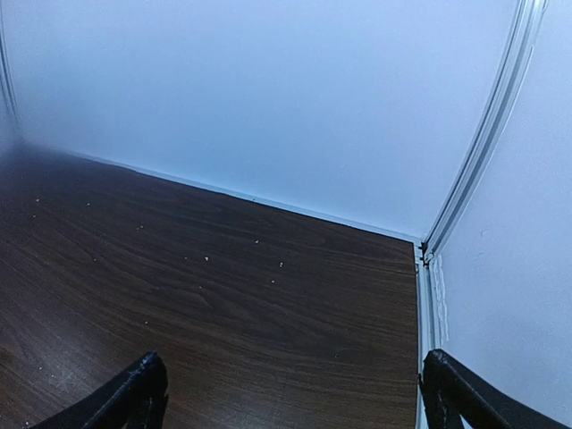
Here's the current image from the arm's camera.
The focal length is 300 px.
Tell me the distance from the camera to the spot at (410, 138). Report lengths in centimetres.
45.3
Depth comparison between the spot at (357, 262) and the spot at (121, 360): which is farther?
spot at (357, 262)
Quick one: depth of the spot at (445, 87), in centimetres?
39.0
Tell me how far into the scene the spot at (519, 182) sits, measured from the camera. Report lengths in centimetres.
31.4
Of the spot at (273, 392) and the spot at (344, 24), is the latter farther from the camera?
Yep.
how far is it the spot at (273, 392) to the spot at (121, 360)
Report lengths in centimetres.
18.4
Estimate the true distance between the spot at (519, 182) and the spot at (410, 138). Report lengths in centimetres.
19.1
